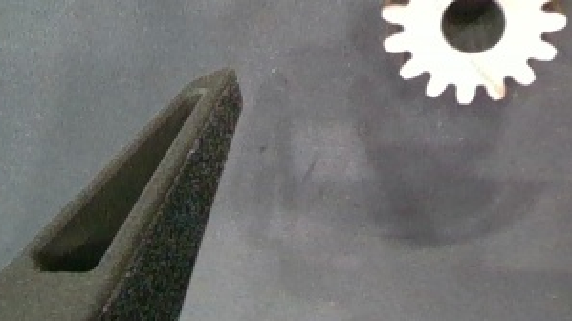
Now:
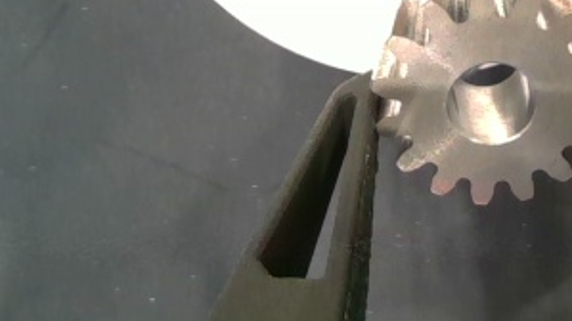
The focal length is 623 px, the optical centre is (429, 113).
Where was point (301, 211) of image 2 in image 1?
on the gripper
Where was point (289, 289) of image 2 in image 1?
on the gripper
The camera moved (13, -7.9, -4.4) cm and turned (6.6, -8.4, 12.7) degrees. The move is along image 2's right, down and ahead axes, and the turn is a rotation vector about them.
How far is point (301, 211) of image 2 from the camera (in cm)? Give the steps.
Match in image 1: it moves with the camera, so can't triangulate
Estimated depth ≈ 8.9 cm
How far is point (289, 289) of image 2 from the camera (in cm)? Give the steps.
Match in image 1: it moves with the camera, so can't triangulate
Estimated depth ≈ 7.4 cm
